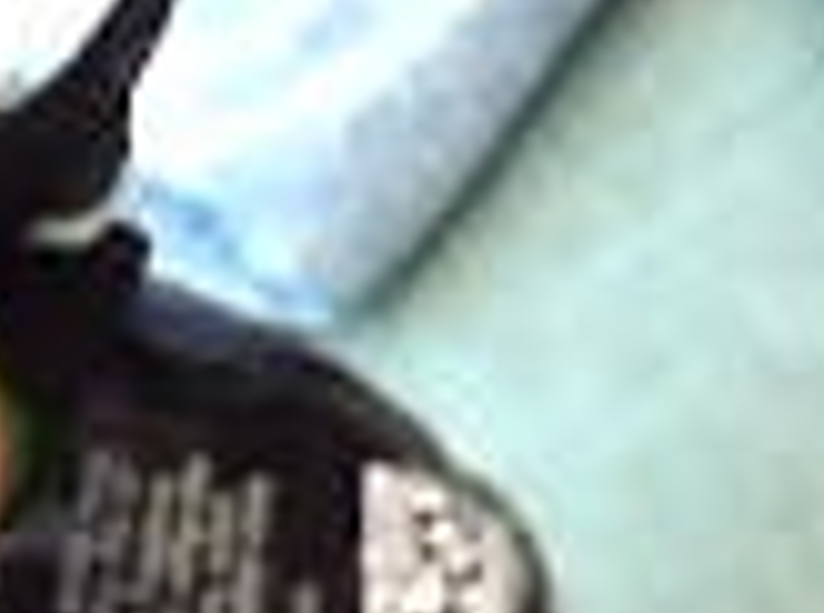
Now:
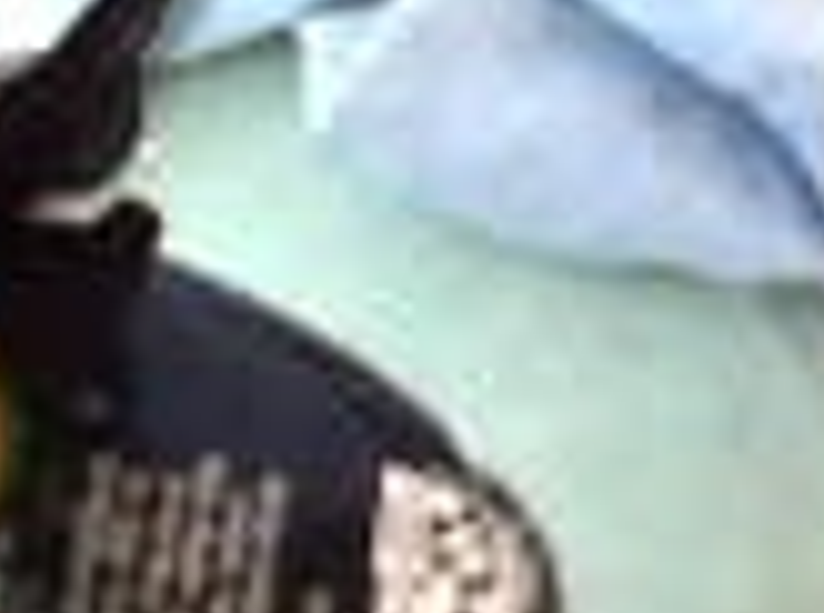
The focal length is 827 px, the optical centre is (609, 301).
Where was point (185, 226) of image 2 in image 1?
out of view
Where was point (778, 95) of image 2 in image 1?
[196, 174]
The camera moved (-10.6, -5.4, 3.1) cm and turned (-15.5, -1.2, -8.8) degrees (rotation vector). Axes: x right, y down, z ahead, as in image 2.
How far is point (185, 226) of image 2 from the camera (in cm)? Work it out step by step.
Same point in image 1: out of view, so can't triangulate
Estimated depth ≈ 20.8 cm
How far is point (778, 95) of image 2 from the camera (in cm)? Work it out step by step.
Same point in image 1: (196, 174)
Lens distortion: too large to triangulate
Estimated depth ≈ 12.4 cm
